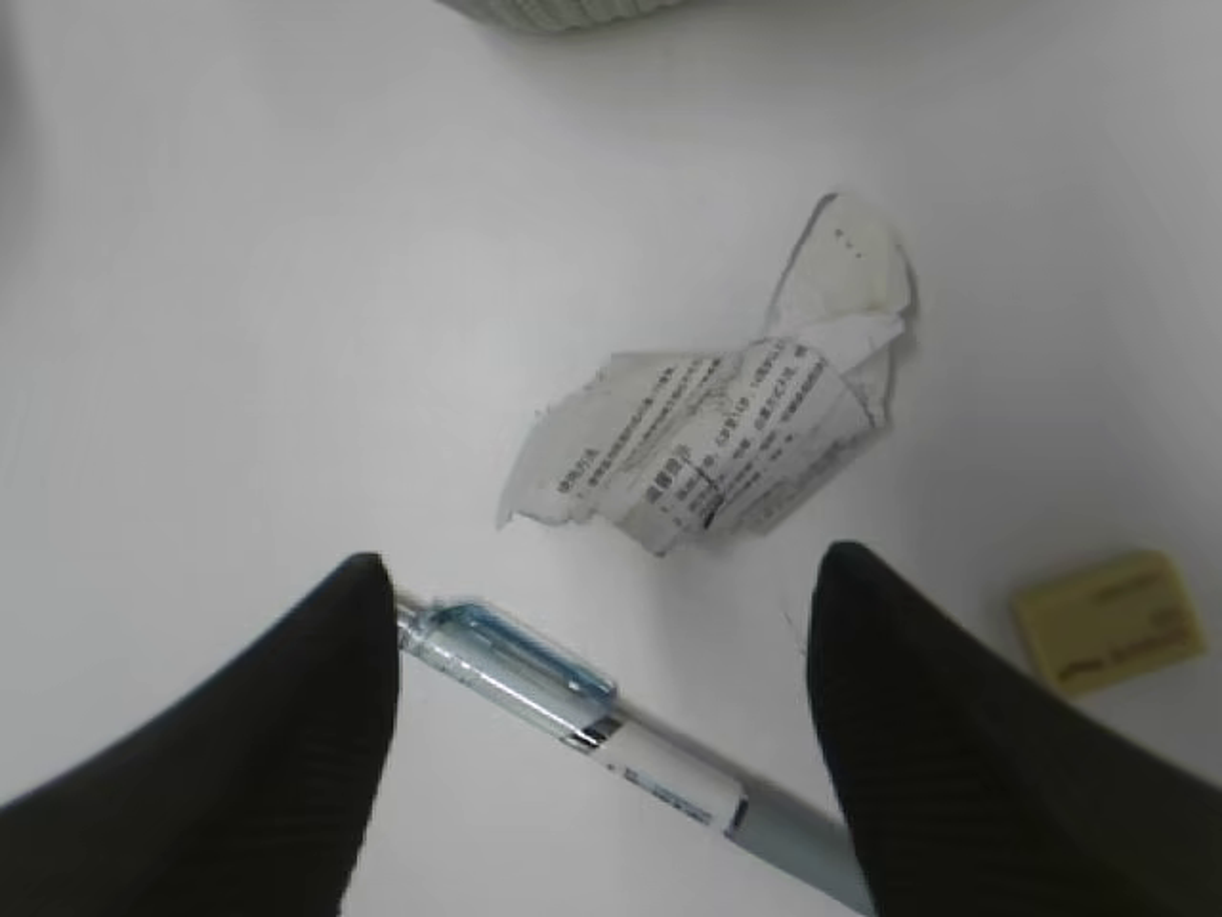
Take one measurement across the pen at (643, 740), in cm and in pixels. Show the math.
True size ≈ 1.5 cm
Edge pixels: (621, 779), (656, 719)
Size in pixels = √((656 − 621)² + (779 − 719)²) = 69 px
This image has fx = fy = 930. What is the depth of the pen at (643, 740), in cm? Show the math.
Depth = focal length × true size / size in pixels = 930 × 1.5 / 69 = 20.2 cm
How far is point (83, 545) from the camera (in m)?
0.224
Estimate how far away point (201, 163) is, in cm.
21.8
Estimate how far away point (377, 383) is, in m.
0.216
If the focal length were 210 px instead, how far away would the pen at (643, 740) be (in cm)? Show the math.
Depth = focal length × true size / size in pixels = 210 × 1.5 / 69 = 4.6 cm
